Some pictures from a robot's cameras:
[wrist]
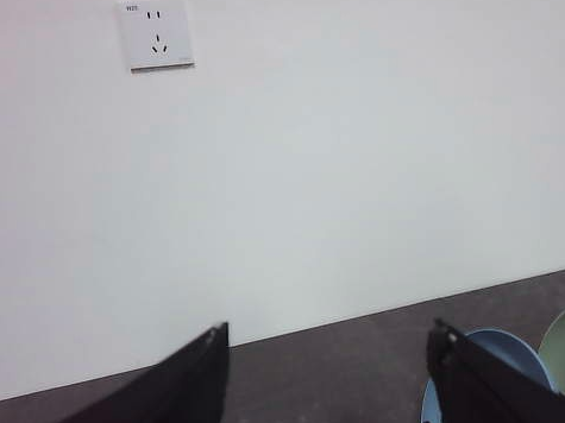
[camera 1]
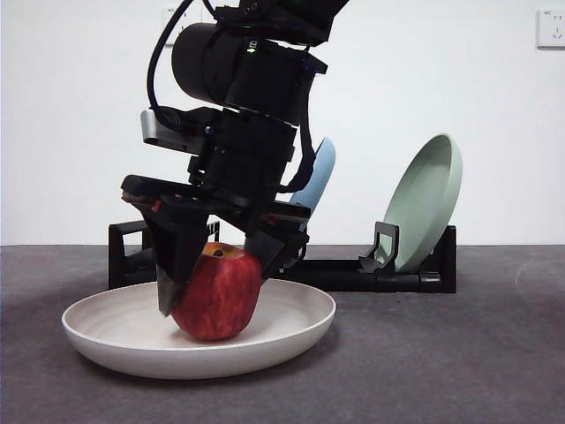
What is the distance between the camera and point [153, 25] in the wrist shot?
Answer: The depth of point [153, 25] in the wrist shot is 30 in.
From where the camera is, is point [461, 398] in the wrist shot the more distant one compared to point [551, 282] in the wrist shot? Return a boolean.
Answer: False
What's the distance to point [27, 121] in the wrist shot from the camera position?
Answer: In camera coordinates, point [27, 121] in the wrist shot has a depth of 30 in.
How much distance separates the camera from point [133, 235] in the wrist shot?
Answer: Seen from the camera, point [133, 235] in the wrist shot lies at a depth of 33 in.
